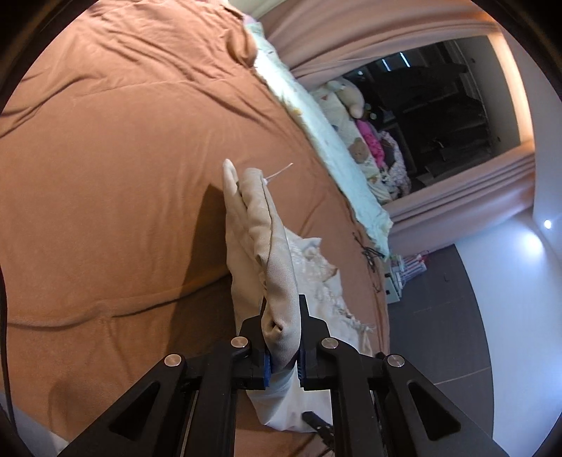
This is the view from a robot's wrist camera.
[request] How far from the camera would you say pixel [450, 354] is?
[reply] 107.3 centimetres
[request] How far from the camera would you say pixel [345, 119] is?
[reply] 132.2 centimetres
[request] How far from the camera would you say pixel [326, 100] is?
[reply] 124.7 centimetres
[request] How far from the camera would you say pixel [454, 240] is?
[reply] 154.0 centimetres
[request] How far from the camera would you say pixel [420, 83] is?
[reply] 111.7 centimetres
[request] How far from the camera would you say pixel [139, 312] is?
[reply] 17.7 centimetres
